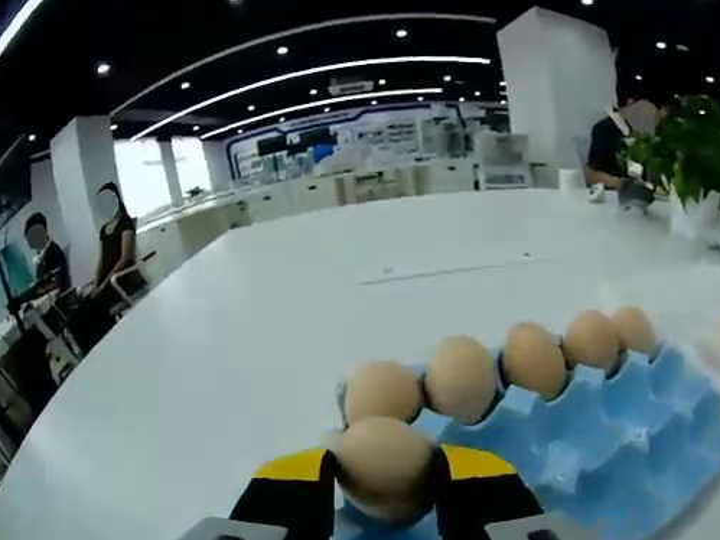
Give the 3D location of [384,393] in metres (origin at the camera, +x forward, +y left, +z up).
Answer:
(0.144, -0.012, -0.061)

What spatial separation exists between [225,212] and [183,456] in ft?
10.499

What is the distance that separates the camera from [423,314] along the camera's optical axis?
0.979 feet

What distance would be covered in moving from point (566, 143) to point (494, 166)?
0.988 metres

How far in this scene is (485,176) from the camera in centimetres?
246.9

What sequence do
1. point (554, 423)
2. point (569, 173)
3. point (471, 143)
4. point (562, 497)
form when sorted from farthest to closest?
point (471, 143) > point (569, 173) > point (554, 423) > point (562, 497)

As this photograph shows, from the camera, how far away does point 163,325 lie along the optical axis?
0.380 metres

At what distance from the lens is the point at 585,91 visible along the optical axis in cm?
219.3

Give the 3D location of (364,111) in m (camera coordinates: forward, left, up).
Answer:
(6.019, -0.052, 3.436)

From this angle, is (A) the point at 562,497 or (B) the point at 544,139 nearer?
(A) the point at 562,497

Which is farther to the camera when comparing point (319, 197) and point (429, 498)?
point (319, 197)

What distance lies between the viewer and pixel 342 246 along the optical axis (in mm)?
559

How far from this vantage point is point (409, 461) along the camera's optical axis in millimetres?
89

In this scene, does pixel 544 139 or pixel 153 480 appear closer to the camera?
pixel 153 480

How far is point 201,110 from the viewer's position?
4.986 meters

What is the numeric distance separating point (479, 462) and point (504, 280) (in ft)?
0.963

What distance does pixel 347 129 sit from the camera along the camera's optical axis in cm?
614.1

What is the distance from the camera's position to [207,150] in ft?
19.062

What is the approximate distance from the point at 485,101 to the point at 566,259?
6.903 metres

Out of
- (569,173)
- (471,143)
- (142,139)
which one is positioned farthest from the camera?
(142,139)

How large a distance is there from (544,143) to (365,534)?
3.601m

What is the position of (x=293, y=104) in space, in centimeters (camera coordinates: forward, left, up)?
(584.2, 145.3, 359.7)

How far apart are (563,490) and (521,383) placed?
7.0cm
